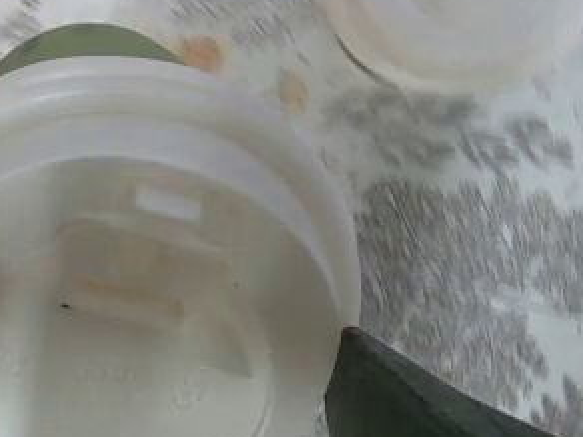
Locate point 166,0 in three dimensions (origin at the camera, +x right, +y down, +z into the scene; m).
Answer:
(-0.057, -0.099, 0.392)

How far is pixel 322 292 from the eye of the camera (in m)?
0.14

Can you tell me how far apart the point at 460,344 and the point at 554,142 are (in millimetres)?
96

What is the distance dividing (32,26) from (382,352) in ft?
1.02

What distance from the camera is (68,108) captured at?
0.12 m

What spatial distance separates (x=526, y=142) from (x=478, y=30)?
0.13m

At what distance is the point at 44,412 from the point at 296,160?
0.06m

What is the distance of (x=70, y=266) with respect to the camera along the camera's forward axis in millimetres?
128

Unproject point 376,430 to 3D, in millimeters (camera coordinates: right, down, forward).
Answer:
(11, 29, 123)

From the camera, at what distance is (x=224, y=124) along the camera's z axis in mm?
132

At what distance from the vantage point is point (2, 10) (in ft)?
1.27

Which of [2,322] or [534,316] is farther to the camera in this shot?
[534,316]

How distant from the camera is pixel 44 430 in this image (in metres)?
0.14

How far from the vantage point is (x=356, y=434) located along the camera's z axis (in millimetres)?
132

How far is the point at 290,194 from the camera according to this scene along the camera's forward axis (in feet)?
0.44

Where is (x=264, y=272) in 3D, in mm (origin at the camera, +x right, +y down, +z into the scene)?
(-5, 8, 135)

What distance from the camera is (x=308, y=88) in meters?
0.40

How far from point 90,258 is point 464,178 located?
29.2 cm

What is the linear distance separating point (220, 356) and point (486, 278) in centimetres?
27.9

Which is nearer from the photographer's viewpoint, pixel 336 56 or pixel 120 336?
pixel 120 336

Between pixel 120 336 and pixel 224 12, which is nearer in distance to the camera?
pixel 120 336
